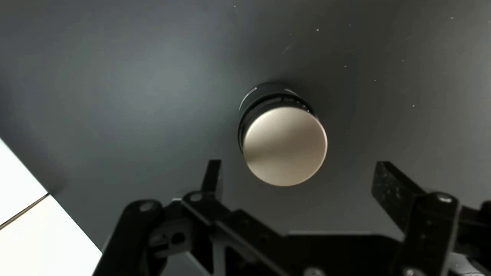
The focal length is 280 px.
What's the grasp width for the pale round lid? Answer in millimeters. No need to be exact. Leave out the unit. 53
How far from the camera would you say the pale round lid is? Answer in millimeters. No need to be exact. Leave out the unit. 177
